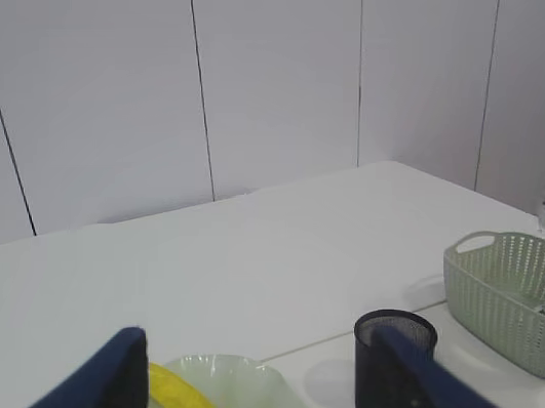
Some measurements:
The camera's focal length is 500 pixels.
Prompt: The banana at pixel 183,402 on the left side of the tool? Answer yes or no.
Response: Yes.

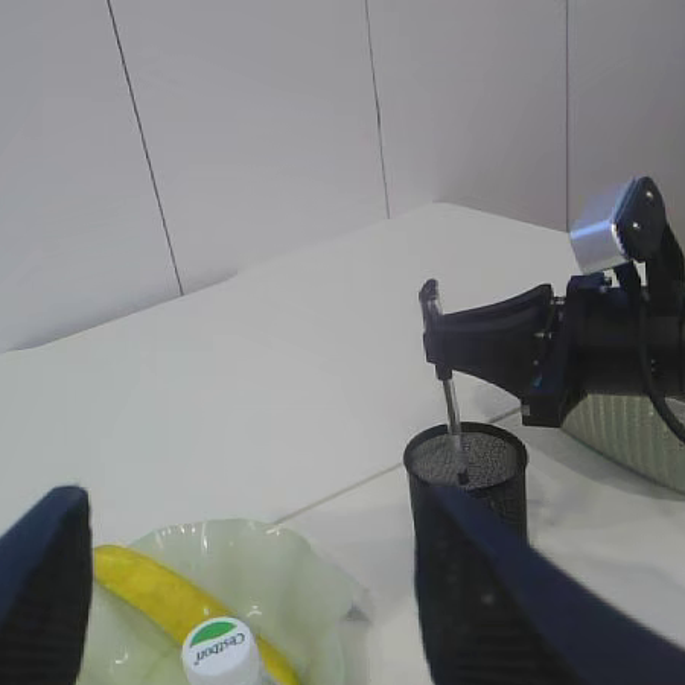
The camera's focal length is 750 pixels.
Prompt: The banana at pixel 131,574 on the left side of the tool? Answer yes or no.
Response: Yes.

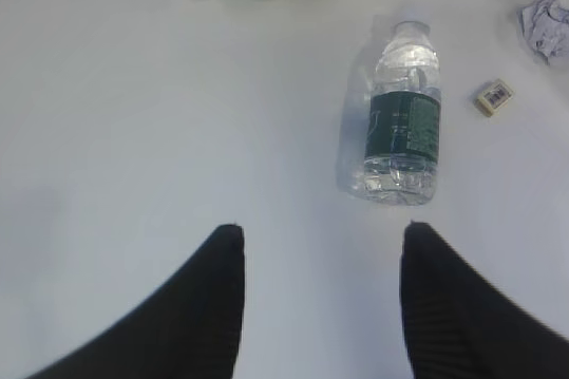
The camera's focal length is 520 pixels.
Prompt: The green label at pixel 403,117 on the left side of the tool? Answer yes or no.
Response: No.

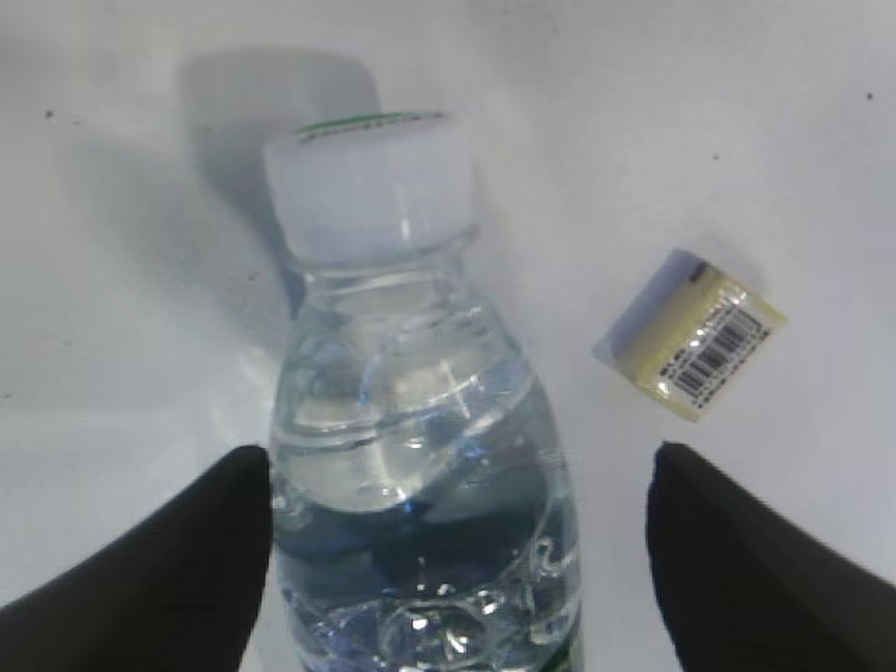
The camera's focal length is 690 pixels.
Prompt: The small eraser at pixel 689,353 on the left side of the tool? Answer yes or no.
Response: No.

